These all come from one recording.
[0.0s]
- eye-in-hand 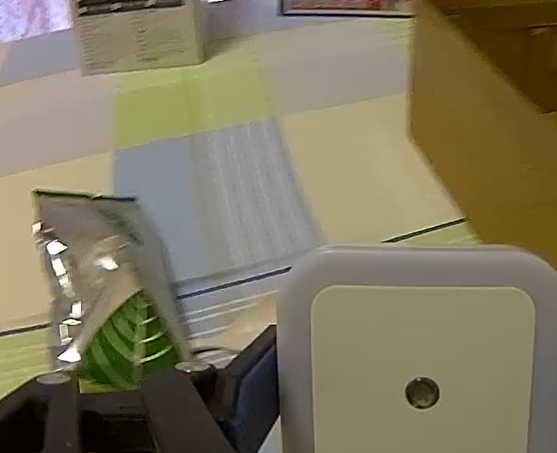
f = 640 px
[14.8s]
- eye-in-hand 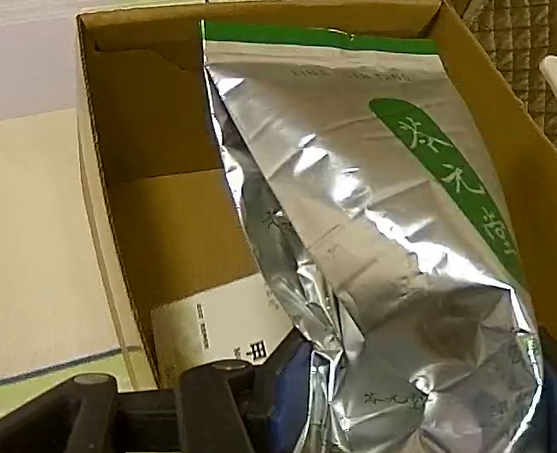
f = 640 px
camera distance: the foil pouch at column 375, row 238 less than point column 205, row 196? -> yes
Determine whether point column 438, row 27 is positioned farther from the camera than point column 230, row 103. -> yes
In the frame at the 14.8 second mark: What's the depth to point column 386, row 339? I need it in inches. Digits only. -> 4.9
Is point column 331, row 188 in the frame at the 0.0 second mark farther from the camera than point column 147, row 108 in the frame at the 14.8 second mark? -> yes
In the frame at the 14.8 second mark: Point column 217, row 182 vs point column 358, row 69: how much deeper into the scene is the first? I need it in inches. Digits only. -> 9.5
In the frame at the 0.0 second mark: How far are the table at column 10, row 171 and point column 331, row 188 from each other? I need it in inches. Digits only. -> 10.8
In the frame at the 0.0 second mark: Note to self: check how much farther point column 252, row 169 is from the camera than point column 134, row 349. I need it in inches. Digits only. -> 6.5
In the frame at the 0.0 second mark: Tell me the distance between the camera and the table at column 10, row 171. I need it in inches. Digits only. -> 20.1
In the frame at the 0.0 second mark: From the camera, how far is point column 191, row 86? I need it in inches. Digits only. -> 23.1
